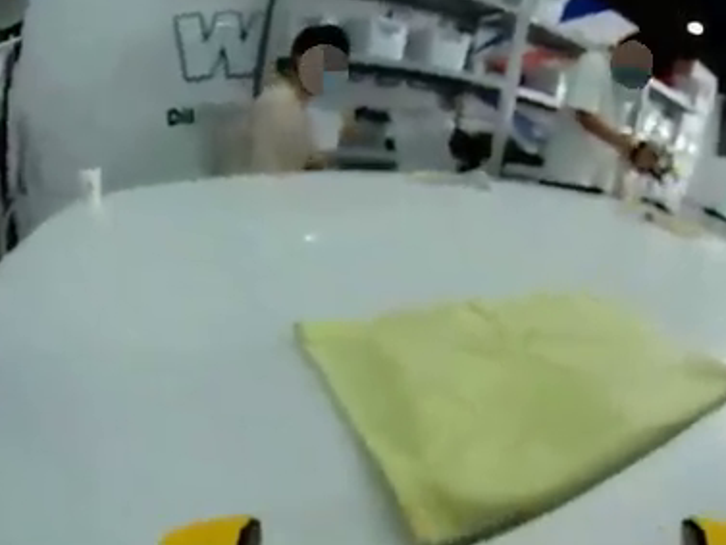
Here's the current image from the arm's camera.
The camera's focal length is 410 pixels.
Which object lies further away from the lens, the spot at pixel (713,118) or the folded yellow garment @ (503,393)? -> spot at pixel (713,118)
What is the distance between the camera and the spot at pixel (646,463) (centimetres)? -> 20.4
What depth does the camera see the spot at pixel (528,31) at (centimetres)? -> 244.7
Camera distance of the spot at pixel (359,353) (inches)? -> 12.4
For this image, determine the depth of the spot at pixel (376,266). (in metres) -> 0.498
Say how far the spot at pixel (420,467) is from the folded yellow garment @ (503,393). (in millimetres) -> 97
